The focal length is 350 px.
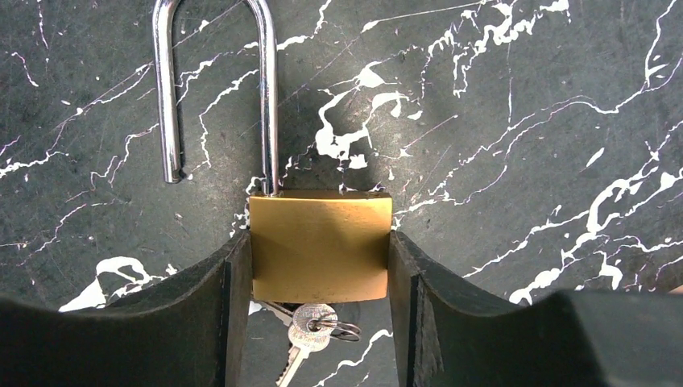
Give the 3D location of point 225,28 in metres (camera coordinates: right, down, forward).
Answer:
(-0.044, -0.064, 0.131)

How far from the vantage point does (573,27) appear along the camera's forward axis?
0.463 feet

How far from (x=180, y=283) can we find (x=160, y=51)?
0.091 m

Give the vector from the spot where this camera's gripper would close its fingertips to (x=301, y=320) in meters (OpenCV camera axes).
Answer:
(-0.010, 0.037, 0.005)

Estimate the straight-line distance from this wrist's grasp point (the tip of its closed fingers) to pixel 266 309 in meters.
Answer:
0.045

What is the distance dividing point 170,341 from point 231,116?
9.6 centimetres

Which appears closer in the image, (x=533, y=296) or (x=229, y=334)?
(x=229, y=334)

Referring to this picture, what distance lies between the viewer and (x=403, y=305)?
0.108 meters

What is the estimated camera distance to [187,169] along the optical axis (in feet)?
0.472

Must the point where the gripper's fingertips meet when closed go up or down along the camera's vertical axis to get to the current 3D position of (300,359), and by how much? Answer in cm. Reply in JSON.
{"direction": "down", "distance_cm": 6.1}

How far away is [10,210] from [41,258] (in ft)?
0.076

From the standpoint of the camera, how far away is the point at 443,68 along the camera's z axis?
14.1 centimetres

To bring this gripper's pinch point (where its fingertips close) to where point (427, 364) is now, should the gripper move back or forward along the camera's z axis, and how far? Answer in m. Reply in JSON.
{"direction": "back", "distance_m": 0.069}

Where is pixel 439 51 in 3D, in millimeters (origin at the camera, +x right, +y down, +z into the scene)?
(39, -59, 140)

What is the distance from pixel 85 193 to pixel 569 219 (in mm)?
215

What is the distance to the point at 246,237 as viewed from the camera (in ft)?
0.435

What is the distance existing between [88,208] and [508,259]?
0.188 m

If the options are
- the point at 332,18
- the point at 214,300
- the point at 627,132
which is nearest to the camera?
the point at 214,300

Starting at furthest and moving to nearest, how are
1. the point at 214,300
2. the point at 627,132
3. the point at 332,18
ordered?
the point at 627,132
the point at 332,18
the point at 214,300

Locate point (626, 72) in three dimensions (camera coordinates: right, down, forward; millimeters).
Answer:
(121, -53, 148)

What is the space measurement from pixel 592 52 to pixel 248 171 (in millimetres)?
152

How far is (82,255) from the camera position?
0.150m

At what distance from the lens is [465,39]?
0.457ft

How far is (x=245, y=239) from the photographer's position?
5.15 inches

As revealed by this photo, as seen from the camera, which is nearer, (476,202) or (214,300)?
(214,300)

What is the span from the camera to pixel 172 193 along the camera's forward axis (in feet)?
0.478

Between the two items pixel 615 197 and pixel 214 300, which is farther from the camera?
pixel 615 197
